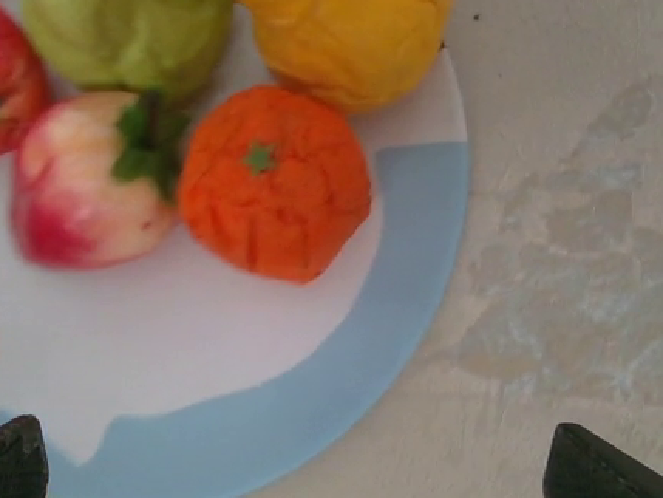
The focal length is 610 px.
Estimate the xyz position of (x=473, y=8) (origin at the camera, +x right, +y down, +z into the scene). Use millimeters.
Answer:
(53, -90, 231)

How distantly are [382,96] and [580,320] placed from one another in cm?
9.9

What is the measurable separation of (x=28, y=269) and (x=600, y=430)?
0.22 metres

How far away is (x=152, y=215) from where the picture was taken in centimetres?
19.2

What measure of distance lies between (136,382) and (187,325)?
2.8 centimetres

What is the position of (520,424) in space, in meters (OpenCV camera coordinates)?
(0.062, 0.058, 0.205)

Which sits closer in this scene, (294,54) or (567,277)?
(294,54)

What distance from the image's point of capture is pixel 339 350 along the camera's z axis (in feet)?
0.70

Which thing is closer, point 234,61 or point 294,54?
point 294,54

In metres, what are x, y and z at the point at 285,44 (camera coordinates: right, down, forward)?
(-0.013, -0.059, 0.174)

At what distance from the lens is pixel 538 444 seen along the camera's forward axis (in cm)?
20.3

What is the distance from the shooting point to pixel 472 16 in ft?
0.76

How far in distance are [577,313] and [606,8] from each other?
0.11m

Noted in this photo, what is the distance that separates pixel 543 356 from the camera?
0.682 ft

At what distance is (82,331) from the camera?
8.96 inches

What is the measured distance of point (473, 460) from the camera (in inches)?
8.08

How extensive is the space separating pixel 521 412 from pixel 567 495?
120 millimetres

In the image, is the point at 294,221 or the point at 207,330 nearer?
the point at 294,221

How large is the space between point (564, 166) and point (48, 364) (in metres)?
0.20

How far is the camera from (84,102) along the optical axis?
192 millimetres

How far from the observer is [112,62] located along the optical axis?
19.4cm
